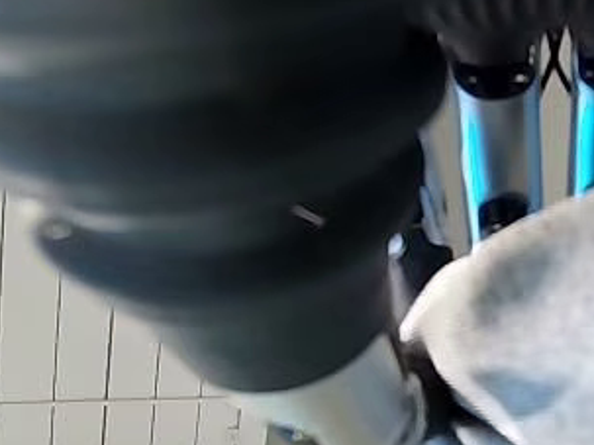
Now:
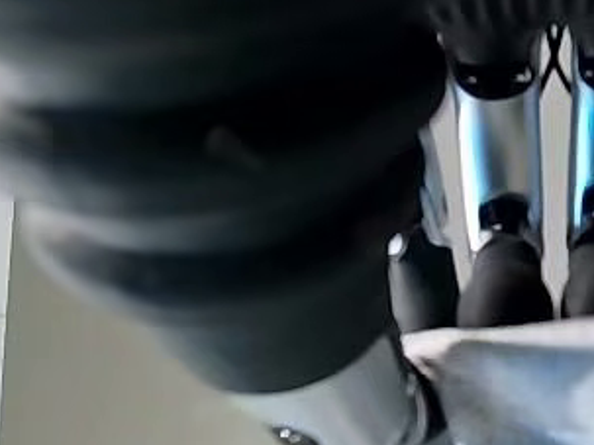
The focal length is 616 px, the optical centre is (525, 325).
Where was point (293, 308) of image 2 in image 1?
on the gripper
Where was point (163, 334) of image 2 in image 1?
on the gripper
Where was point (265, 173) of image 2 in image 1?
on the gripper
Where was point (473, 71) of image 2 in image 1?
on the gripper
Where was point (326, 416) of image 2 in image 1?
on the gripper
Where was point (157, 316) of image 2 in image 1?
on the gripper
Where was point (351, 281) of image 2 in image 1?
on the gripper
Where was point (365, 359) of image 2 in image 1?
on the gripper
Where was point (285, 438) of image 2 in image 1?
on the gripper
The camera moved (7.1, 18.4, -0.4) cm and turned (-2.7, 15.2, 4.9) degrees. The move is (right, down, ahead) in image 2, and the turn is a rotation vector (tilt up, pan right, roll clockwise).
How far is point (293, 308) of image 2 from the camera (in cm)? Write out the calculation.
In image 1: it moves with the camera, so can't triangulate
Estimated depth ≈ 7.1 cm
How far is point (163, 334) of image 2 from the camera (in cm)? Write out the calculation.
In image 1: it moves with the camera, so can't triangulate
Estimated depth ≈ 7.0 cm
